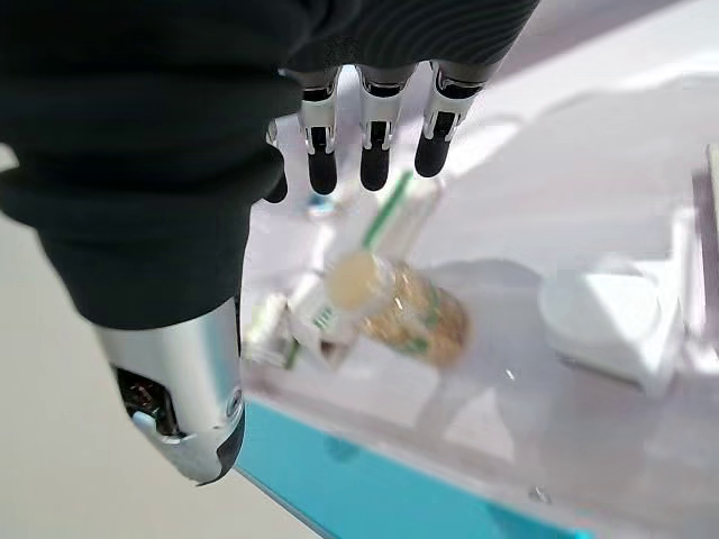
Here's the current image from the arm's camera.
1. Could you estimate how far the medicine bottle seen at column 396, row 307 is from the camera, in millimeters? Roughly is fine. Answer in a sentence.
Relative to the camera, the medicine bottle seen at column 396, row 307 sits at a depth of 190 mm.
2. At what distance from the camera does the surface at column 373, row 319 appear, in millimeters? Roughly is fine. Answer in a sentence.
The camera's distance to the surface at column 373, row 319 comes out to 189 mm.
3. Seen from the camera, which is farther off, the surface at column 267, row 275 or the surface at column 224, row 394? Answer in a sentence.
Between the surface at column 267, row 275 and the surface at column 224, row 394, the object deeper in the scene is the surface at column 267, row 275.
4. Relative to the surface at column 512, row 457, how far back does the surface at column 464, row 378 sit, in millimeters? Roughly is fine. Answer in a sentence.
The surface at column 464, row 378 sits deeper in the scene than the surface at column 512, row 457, by 34 mm.
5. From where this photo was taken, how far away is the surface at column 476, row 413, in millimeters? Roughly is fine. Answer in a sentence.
The camera's distance to the surface at column 476, row 413 comes out to 199 mm.
